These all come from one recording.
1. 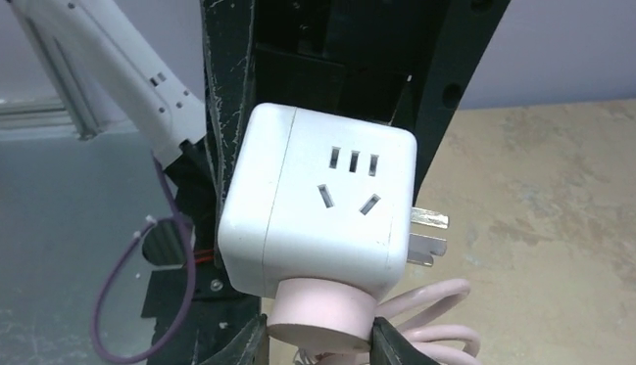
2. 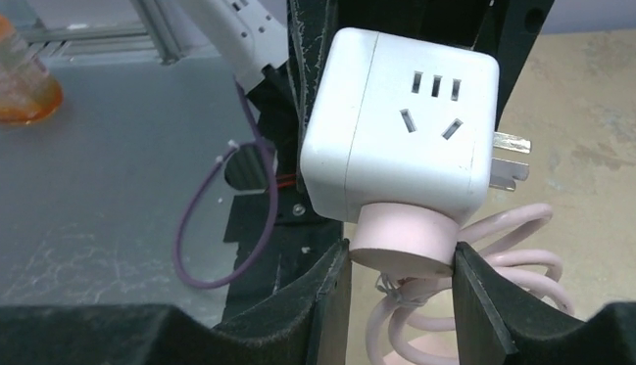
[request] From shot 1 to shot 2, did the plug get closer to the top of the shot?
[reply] yes
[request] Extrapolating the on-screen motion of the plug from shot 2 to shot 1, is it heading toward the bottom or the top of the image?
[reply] the bottom
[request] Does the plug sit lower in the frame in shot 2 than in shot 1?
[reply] no
